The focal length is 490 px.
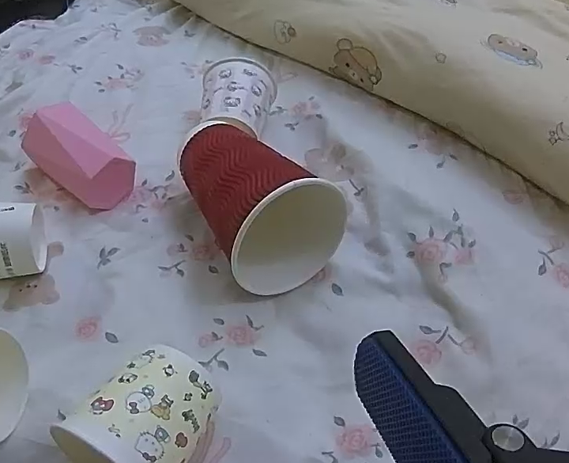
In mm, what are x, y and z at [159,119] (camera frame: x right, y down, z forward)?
(-120, -109, 456)

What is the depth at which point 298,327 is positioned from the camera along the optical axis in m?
0.311

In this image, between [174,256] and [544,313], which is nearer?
[544,313]

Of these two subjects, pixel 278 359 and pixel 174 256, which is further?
pixel 174 256

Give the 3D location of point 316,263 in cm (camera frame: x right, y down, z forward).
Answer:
(2.3, 2.2, 33.8)

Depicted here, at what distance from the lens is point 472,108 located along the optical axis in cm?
37.0

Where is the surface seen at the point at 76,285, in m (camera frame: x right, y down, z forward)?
(-0.149, 0.041, 0.328)

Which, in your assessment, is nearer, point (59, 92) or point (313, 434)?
point (313, 434)

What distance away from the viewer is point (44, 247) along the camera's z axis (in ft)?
1.137

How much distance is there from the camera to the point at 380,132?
16.55 inches

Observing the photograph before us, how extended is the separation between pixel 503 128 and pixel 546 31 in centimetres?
17.0

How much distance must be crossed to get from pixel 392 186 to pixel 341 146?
6.3 cm

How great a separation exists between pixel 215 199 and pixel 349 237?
10.6 cm

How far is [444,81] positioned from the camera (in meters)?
0.382

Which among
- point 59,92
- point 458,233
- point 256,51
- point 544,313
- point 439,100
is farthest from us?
point 256,51

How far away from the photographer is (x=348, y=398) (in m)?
0.275

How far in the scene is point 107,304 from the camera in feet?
1.040

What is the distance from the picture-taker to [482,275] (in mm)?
318

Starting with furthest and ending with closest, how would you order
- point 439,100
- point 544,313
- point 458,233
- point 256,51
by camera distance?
point 256,51 > point 439,100 > point 458,233 > point 544,313

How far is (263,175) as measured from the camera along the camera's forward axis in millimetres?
298

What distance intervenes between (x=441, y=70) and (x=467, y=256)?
0.515 feet

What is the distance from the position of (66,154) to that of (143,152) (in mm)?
82

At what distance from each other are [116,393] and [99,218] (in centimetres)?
19.5
